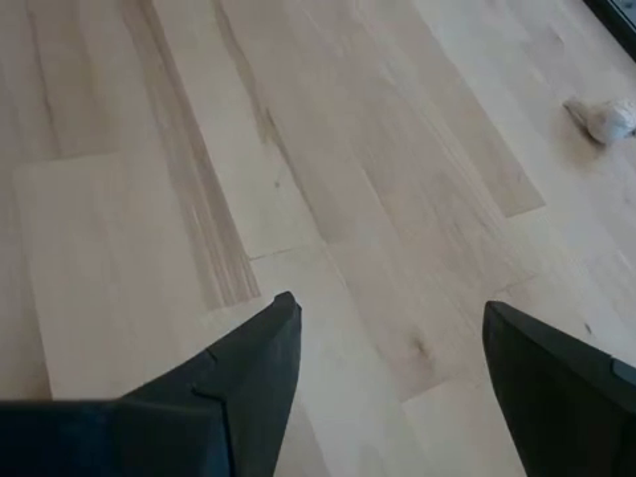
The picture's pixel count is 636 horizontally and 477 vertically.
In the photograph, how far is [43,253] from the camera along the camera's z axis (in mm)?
206

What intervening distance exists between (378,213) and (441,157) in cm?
8.2

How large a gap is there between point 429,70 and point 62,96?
0.267 meters

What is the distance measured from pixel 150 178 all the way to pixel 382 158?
0.146 m

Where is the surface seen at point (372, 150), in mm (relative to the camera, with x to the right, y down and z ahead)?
(39, -61, 294)

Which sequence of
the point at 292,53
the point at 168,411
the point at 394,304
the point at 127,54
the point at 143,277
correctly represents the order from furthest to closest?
1. the point at 292,53
2. the point at 127,54
3. the point at 394,304
4. the point at 143,277
5. the point at 168,411

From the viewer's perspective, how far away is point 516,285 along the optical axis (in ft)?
0.890

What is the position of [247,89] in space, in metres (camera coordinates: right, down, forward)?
(-0.046, -0.098, 0.289)

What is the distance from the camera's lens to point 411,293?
0.812 ft

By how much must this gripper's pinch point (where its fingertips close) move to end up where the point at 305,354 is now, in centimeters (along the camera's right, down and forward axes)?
(-2.6, 3.9, 10.7)

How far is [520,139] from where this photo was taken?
1.143 ft

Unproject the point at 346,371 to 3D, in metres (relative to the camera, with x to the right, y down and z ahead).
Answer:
(0.015, 0.067, 0.216)

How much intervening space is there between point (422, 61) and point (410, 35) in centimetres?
3.3

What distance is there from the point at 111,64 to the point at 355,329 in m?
0.213

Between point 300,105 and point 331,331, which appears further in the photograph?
point 300,105

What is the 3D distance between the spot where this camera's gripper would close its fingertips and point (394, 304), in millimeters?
137

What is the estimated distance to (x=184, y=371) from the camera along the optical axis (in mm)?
68

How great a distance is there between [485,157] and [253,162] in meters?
0.181

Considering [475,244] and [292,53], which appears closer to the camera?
[475,244]

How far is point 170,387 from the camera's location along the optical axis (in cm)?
6.3

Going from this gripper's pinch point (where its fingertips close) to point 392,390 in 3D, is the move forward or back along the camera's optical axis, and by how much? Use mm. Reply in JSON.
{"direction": "forward", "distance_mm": 110}

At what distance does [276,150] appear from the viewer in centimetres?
27.1

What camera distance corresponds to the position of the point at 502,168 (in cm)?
32.4

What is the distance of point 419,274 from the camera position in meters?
0.256

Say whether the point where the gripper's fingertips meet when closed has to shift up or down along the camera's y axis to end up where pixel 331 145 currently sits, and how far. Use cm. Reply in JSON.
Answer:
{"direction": "up", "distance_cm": 8.1}

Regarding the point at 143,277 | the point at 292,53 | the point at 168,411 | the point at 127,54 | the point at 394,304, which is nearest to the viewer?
the point at 168,411

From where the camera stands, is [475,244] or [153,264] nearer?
[153,264]
